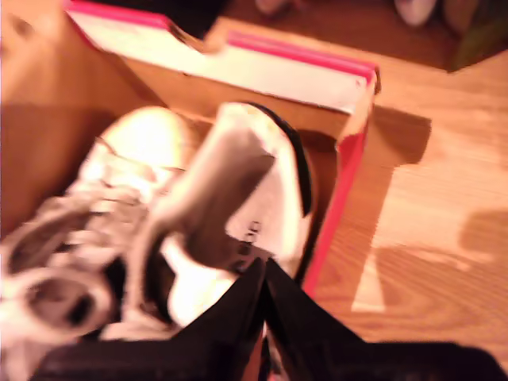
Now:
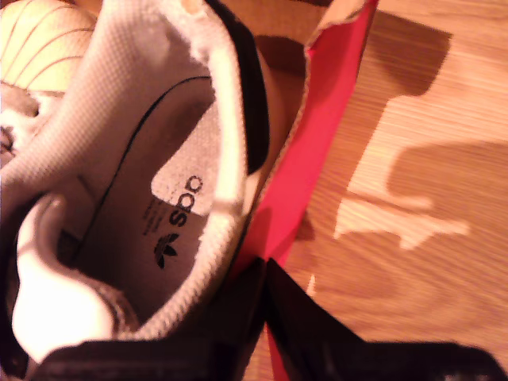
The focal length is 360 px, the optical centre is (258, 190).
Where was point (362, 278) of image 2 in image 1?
[375, 290]
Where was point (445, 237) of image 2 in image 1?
[435, 261]
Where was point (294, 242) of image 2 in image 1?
[324, 265]
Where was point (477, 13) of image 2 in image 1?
[452, 104]
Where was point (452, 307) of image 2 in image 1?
[442, 312]
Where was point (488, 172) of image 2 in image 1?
[464, 215]
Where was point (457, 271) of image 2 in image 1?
[445, 285]
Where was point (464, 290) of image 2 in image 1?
[451, 299]
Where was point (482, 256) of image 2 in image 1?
[462, 275]
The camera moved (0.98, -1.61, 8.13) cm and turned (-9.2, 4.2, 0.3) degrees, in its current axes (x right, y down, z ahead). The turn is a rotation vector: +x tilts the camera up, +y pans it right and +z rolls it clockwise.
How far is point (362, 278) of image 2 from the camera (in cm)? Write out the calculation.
In image 1: (375, 290)
Lens distortion: small
Without the rotation = (375, 290) rotated by (9.2, -4.2, -0.3) degrees = (344, 228)
Shift in y = 228 - 278 = -50 px
Pixels from centre = 228 - 190 = 38 px
Depth = (focal length * move down - pixels from centre * move ahead) / shift = (360 * (-1.61) - 38 * 8.13) / (-50) = (-579.6 - 308.94) / (-50) = -888.54 / (-50) = 17.8 cm
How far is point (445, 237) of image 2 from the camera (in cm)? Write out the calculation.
In image 1: (435, 261)
Lens distortion: small
Without the rotation = (435, 261) rotated by (9.2, -4.2, -0.3) degrees = (401, 200)
Shift in x = 401 - 445 = -44 px
Pixels from centre = 401 - 258 = 143 px
Depth = (focal length * move right - pixels from centre * move ahead) / shift = (360 * 0.98 - 143 * 8.13) / (-44) = (352.8 - 1162.59) / (-44) = -809.79 / (-44) = 18.4 cm
